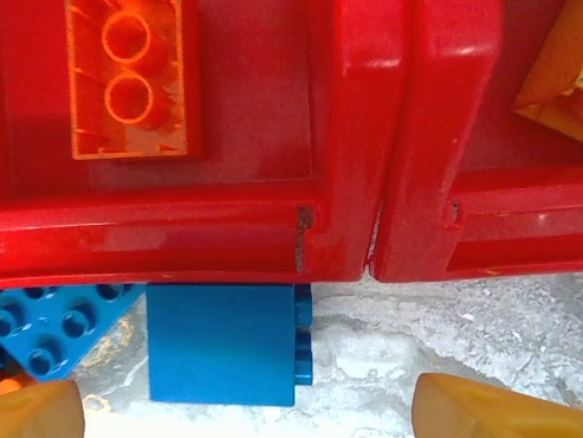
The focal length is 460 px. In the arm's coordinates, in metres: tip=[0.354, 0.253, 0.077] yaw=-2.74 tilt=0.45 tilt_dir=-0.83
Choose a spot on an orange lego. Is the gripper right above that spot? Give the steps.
Orange lego: at (131, 20)
Spot straight below the gripper: (262, 363)
Offset right in the picture ~ -0.033 m
Offset up in the picture ~ 0.091 m
Picture right, in the arm's axes = (cos(yaw), sin(yaw)) = (cos(-2.74), sin(-2.74)) = (-0.920, -0.391)
Picture up, in the arm's axes = (-sin(yaw), cos(yaw)) = (0.391, -0.920)
Move = offset right * picture right + offset up * picture up = -0.033 * (-0.920, -0.391) + 0.091 * (0.391, -0.920) = (0.066, -0.071) m
Goal = tip + move = (0.354, 0.253) + (0.066, -0.071) = (0.420, 0.182) m
Distance to move = sqrt(0.066**2 + (-0.071)**2) = 0.097 m
Lined up (within 0.02 m)? 0.097 >= 0.02, so no
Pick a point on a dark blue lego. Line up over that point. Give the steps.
Dark blue lego: at (230, 343)
Spot straight below the gripper: (262, 363)
Offset right in the picture ~ -0.008 m
Offset up in the picture ~ 0.005 m
Picture right, in the arm's axes = (cos(yaw), sin(yaw)) = (cos(-2.74), sin(-2.74)) = (-0.920, -0.391)
Picture up, in the arm's axes = (-sin(yaw), cos(yaw)) = (0.391, -0.920)
Move = offset right * picture right + offset up * picture up = -0.008 * (-0.920, -0.391) + 0.005 * (0.391, -0.920) = (0.009, -0.001) m
Goal = tip + move = (0.354, 0.253) + (0.009, -0.001) = (0.363, 0.252) m
Distance to move = sqrt(0.009**2 + (-0.001)**2) = 0.009 m
Already lined up (within 0.02 m)? 0.009 < 0.02, so yes
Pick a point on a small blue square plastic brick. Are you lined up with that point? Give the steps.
Small blue square plastic brick: at (47, 326)
Spot straight below the gripper: (262, 363)
Offset right in the picture ~ -0.064 m
Offset up in the picture ~ 0.007 m
Picture right, in the arm's axes = (cos(yaw), sin(yaw)) = (cos(-2.74), sin(-2.74)) = (-0.920, -0.391)
Picture up, in the arm's axes = (-sin(yaw), cos(yaw)) = (0.391, -0.920)
Move = offset right * picture right + offset up * picture up = -0.064 * (-0.920, -0.391) + 0.007 * (0.391, -0.920) = (0.062, 0.019) m
Goal = tip + move = (0.354, 0.253) + (0.062, 0.019) = (0.416, 0.272) m
Distance to move = sqrt(0.062**2 + 0.019**2) = 0.065 m
Lined up (within 0.02 m)? 0.065 >= 0.02, so no
